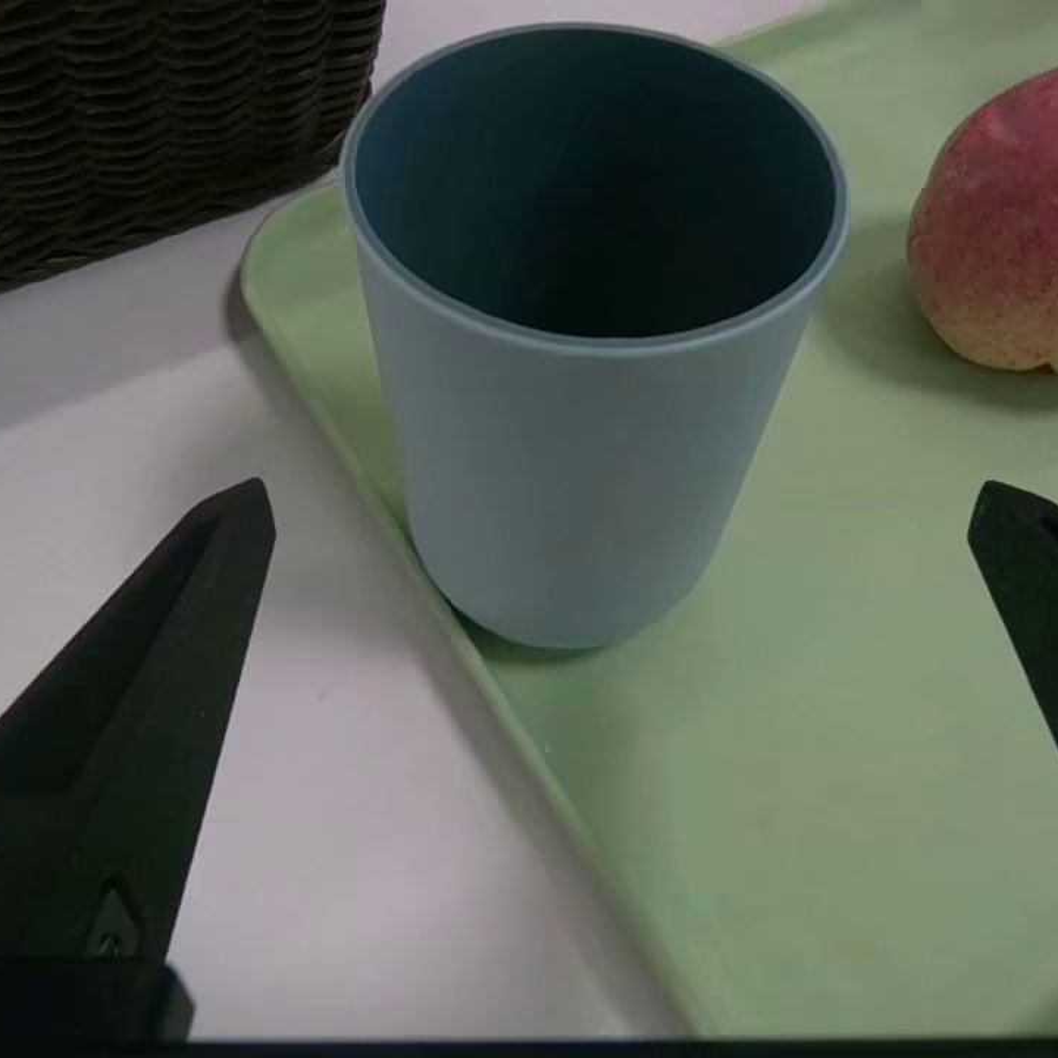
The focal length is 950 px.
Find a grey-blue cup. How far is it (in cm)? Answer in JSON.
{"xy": [594, 181], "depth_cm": 18.5}
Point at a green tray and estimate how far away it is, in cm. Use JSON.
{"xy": [797, 761], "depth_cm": 20.0}
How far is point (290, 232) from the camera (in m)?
0.26
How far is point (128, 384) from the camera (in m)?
0.25
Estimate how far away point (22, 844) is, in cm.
7.0
